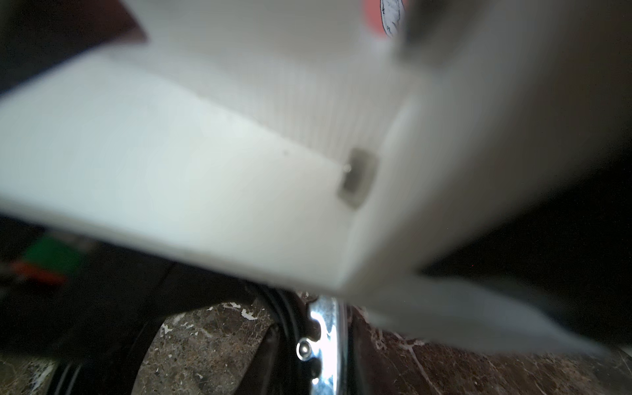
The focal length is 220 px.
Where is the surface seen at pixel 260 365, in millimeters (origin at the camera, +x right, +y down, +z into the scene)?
(-15, 43, 62)

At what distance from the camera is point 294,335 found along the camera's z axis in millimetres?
76

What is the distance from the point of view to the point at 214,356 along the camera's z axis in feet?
0.72

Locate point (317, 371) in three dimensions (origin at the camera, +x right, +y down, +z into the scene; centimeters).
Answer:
(0.1, 5.0, 7.1)

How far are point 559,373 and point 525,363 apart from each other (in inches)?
1.11

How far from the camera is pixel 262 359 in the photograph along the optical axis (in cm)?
6.5

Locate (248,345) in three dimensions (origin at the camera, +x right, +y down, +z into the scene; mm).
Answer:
(-66, 137, 227)

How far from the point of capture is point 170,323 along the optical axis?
24.2cm

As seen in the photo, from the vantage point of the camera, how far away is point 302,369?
0.232ft

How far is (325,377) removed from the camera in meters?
0.07

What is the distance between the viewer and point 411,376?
208mm

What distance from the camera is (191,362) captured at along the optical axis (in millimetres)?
217

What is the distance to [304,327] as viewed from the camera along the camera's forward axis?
79 mm
